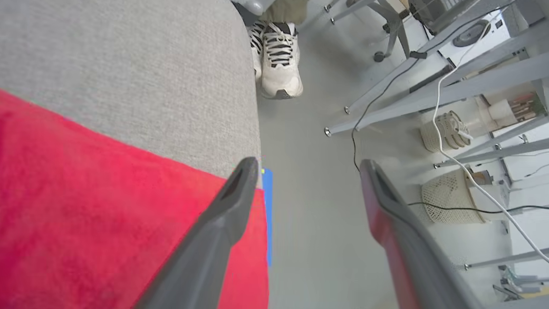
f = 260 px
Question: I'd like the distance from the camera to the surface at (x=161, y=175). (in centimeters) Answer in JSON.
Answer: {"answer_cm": 18.2}

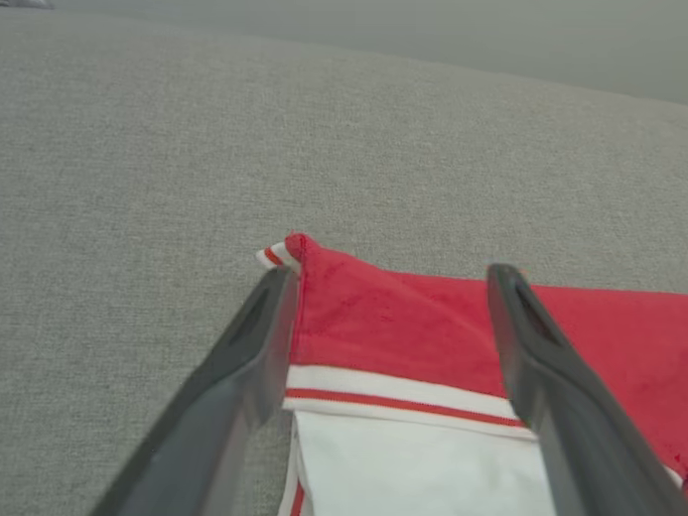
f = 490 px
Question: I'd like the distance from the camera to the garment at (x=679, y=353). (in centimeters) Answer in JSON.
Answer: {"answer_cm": 24.6}

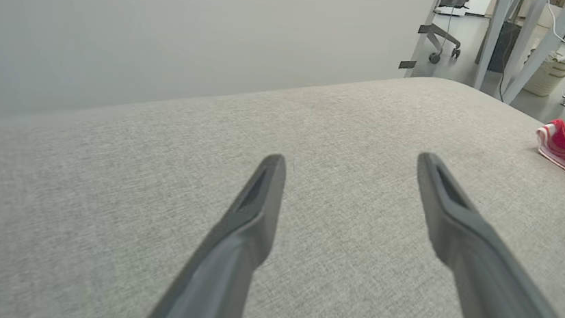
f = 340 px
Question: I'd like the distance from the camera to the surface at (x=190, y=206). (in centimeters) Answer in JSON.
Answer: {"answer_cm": 19.8}

